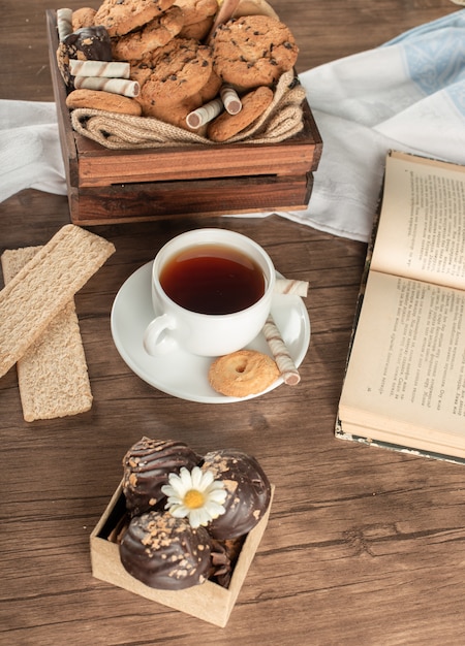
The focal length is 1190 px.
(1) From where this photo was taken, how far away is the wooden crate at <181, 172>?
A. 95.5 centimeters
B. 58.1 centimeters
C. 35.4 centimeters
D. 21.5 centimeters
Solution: A
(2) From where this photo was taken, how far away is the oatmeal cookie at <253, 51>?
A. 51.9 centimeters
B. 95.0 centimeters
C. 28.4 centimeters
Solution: B
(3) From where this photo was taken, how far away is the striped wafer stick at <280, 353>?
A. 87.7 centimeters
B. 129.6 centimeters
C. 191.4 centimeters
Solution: A
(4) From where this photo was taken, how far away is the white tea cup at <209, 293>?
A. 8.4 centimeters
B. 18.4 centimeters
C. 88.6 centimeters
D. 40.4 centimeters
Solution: C
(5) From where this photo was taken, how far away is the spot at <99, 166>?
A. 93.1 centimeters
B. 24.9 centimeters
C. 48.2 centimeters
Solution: A
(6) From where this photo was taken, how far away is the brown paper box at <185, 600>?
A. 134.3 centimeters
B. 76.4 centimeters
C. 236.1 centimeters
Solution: B
